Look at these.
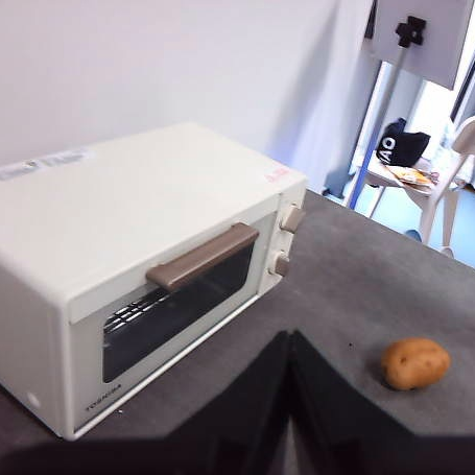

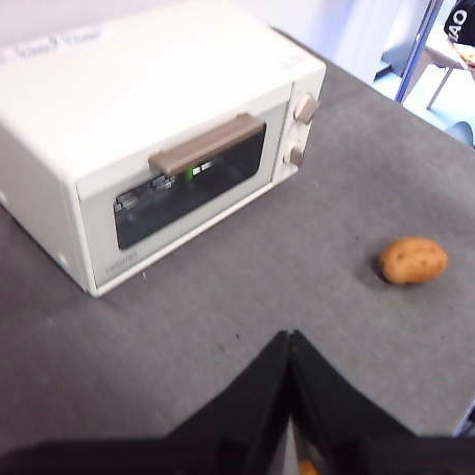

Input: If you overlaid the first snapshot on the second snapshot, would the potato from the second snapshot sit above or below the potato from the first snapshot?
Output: above
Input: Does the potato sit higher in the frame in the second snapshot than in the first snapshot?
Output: yes
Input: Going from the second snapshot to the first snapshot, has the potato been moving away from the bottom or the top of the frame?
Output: the top
